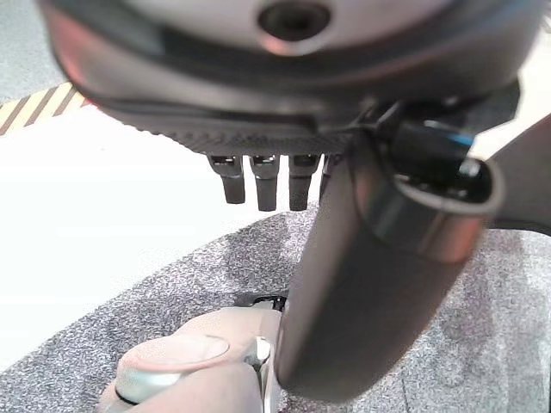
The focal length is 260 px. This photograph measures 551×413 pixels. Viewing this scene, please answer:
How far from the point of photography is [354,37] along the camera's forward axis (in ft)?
0.15

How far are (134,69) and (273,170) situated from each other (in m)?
0.11

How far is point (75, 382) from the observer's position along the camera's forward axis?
400mm

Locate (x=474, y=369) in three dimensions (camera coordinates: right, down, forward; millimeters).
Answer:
(347, 283, 480)

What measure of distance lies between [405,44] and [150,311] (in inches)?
19.68

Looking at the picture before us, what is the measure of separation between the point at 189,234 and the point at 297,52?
1.518 ft

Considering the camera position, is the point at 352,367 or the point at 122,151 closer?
the point at 352,367

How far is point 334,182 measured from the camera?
5.5cm

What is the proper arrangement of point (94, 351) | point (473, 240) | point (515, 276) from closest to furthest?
point (473, 240)
point (94, 351)
point (515, 276)

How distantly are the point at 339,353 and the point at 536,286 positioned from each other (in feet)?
2.27

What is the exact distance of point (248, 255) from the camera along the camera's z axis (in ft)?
1.55

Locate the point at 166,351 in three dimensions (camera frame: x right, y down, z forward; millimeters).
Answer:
(-98, 109, 212)

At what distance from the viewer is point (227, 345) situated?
229mm

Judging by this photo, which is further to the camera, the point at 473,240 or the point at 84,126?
the point at 84,126

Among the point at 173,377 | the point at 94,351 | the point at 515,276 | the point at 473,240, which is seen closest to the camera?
the point at 473,240

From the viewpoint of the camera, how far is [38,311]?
0.42m

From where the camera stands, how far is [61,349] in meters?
0.41

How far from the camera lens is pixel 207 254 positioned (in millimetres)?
465

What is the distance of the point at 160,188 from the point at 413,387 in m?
0.58

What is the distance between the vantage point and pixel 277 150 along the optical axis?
0.08m

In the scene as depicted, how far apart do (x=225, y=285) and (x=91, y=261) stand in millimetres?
229

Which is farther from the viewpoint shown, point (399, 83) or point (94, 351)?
point (94, 351)

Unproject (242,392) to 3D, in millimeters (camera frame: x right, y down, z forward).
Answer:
(-31, 121, 179)
